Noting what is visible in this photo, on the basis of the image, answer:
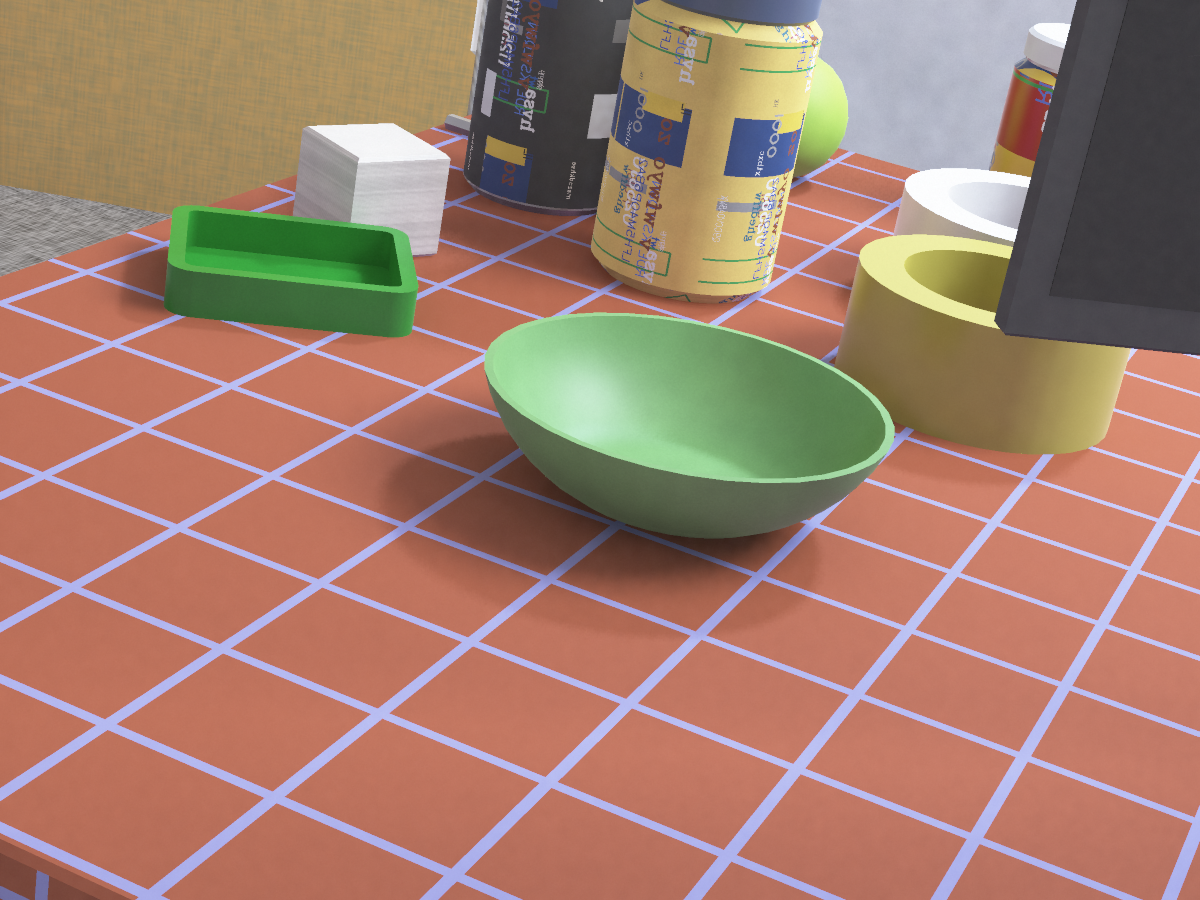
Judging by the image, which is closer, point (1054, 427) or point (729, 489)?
point (729, 489)

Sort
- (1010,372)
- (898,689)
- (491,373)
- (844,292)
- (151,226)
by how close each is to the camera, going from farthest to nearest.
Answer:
1. (844,292)
2. (151,226)
3. (1010,372)
4. (491,373)
5. (898,689)

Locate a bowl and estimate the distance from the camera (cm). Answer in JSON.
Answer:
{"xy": [684, 422], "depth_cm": 75.4}

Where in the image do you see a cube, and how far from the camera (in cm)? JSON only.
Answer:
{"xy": [373, 180], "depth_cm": 86.4}

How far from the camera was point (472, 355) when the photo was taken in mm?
803

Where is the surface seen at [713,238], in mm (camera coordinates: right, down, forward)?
(47, -88, 884)

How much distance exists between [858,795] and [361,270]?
0.378 metres

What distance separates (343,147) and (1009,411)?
28.9 cm

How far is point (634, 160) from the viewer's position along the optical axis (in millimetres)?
884

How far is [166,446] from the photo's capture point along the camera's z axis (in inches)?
27.01

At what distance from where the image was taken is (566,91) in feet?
3.122

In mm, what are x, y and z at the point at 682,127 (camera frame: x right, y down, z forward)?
(34, -132, 867)

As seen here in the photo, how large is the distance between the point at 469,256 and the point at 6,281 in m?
0.203

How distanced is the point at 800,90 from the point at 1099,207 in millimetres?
373

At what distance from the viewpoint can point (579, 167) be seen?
96.9 cm

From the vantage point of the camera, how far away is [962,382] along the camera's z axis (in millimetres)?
796

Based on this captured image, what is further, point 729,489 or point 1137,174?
point 729,489

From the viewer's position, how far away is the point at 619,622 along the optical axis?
24.73 inches

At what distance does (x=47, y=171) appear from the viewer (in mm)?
3583
